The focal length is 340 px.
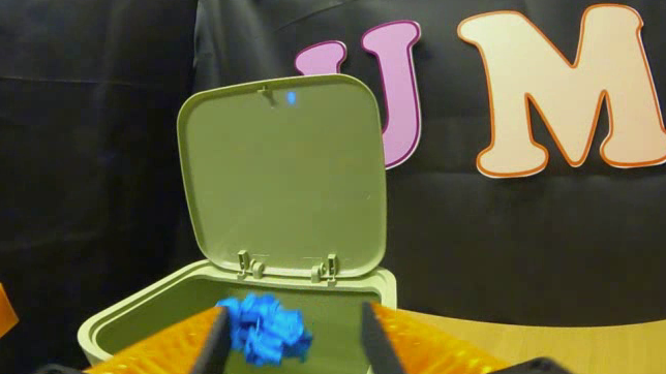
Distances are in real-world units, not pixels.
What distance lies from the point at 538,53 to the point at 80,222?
3.574 feet

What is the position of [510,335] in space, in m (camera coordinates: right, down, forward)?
(0.321, 0.303, 0.470)

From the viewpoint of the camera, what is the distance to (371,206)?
0.30 m

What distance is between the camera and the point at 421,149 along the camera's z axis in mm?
564

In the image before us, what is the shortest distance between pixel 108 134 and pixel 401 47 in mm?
708

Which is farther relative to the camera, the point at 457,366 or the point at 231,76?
the point at 231,76

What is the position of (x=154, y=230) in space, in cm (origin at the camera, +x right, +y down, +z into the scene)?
(-48.1, 14.7, 80.0)

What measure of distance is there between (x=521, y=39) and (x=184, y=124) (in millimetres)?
536

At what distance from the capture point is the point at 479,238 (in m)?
0.54

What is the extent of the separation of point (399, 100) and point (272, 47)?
352mm

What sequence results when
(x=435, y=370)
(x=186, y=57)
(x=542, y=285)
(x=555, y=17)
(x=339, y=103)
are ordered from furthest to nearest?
(x=186, y=57)
(x=542, y=285)
(x=555, y=17)
(x=339, y=103)
(x=435, y=370)

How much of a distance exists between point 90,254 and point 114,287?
0.408 feet

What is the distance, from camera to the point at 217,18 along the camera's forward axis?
0.78 m

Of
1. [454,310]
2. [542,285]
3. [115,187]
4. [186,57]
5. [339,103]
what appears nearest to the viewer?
[339,103]

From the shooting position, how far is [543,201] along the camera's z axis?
1.540 ft

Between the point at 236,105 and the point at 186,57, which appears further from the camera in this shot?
the point at 186,57

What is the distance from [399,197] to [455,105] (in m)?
0.21

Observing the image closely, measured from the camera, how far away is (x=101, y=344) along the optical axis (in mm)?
180

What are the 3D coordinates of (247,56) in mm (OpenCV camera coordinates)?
(-207, -367, 737)

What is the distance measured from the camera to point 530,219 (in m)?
0.49

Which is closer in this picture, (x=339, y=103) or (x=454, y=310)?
(x=339, y=103)

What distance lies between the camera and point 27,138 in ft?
1.73

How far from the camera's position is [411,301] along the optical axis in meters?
0.62
